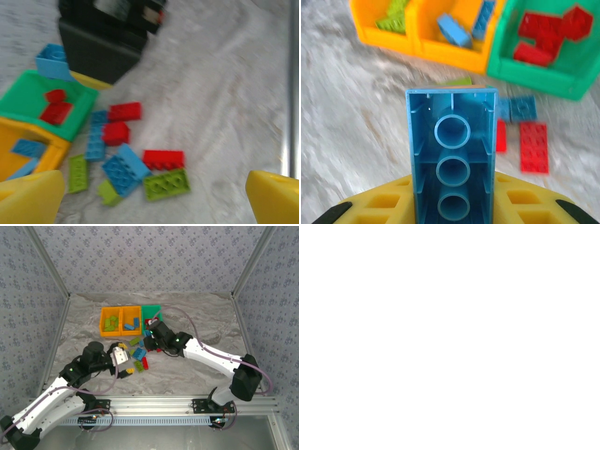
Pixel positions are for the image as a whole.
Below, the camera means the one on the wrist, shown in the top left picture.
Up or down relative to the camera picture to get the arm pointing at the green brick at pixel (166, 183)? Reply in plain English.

In this camera frame, the fingers aim at the green brick at pixel (166, 183) once they move down.

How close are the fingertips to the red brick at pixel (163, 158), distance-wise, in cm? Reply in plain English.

From the end effector fingertips to the red brick at pixel (163, 158) it is 18.4cm.

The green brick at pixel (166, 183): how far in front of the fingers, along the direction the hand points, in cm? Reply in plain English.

To be level with the green brick at pixel (166, 183), the gripper must still advance 12.7cm.

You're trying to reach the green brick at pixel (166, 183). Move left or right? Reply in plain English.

To grasp the green brick at pixel (166, 183), the jaws have to slide right.

